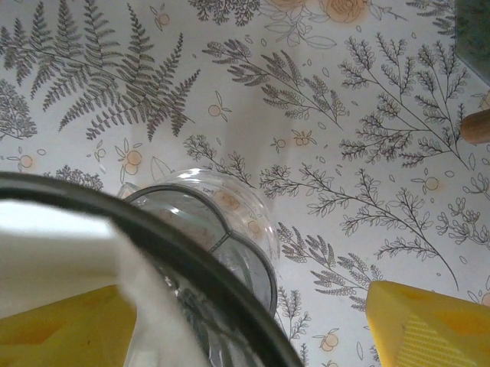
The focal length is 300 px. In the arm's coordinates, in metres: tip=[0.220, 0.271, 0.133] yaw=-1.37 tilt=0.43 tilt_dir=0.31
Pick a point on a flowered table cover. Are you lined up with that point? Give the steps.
Flowered table cover: pixel (331, 103)
Going straight down, the gripper lands at: (253, 275)
Error right in the picture ≈ 0.053 m
Error up in the picture ≈ 0.088 m
Picture right, in the arm's axes = (cos(yaw), sin(yaw)) = (cos(-1.37), sin(-1.37)) = (0.199, -0.980)
Picture up, in the arm's axes = (-sin(yaw), cos(yaw)) = (0.980, 0.199)
Move = error right * picture right + error up * picture up = 0.053 * (0.199, -0.980) + 0.088 * (0.980, 0.199) = (0.097, -0.034) m
Goal = tip + move = (0.220, 0.271) + (0.097, -0.034) = (0.317, 0.237) m
Length of the move = sqrt(0.097^2 + (-0.034)^2) = 0.103 m
Lined up (within 0.02 m)? 0.103 >= 0.02, so no
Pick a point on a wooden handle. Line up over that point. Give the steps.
Wooden handle: pixel (475, 125)
Going straight down, the gripper lands at: (253, 275)
Error right in the picture ≈ 0.132 m
Error up in the picture ≈ 0.066 m
Picture right, in the arm's axes = (cos(yaw), sin(yaw)) = (cos(-1.37), sin(-1.37)) = (0.199, -0.980)
Picture up, in the arm's axes = (-sin(yaw), cos(yaw)) = (0.980, 0.199)
Move = error right * picture right + error up * picture up = 0.132 * (0.199, -0.980) + 0.066 * (0.980, 0.199) = (0.091, -0.116) m
Goal = tip + move = (0.220, 0.271) + (0.091, -0.116) = (0.311, 0.155) m
Length of the move = sqrt(0.091^2 + (-0.116)^2) = 0.147 m
Lined up already (within 0.02 m)? 0.147 >= 0.02, so no
